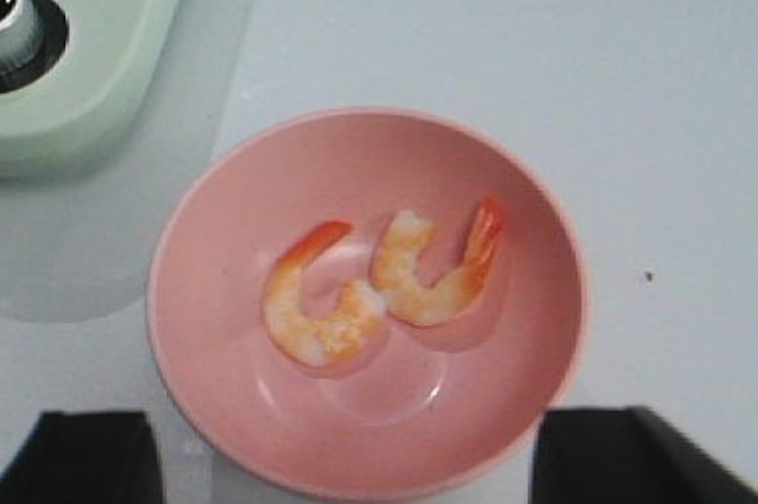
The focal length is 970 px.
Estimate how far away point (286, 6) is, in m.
0.440
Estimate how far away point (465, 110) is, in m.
0.406
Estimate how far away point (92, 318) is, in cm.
36.3
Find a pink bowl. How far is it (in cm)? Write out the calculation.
Location: (433, 405)
Edges: (149, 305), (584, 305)
Apparent size = 584 − 149 = 435 px
Real size ≈ 13.3 cm
Depth = focal length × real size ÷ apparent size = 970 × 13.3 ÷ 435 = 29.7 cm
